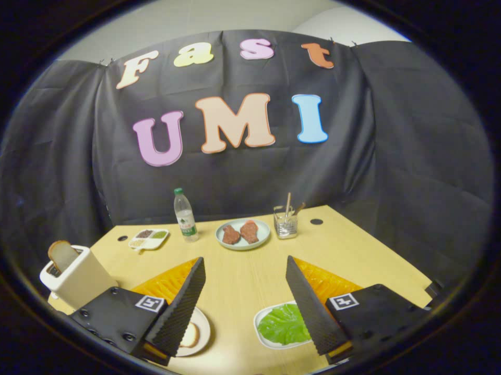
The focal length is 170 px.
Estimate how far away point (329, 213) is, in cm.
81.1
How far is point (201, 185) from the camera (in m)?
0.894
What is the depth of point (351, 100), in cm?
75.9
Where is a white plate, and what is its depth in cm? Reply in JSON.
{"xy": [241, 245], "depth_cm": 57.2}
